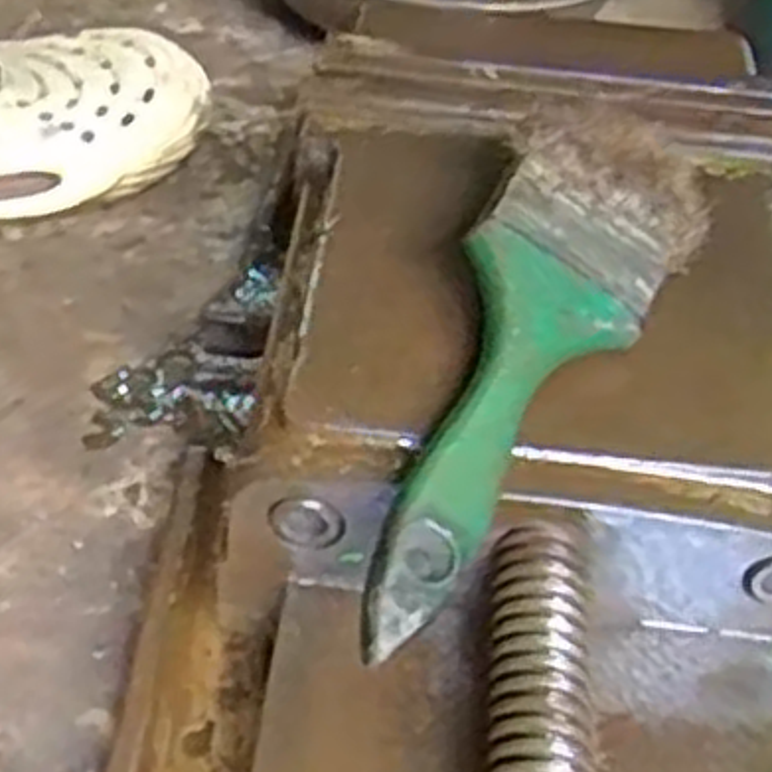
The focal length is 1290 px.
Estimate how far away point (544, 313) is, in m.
0.38
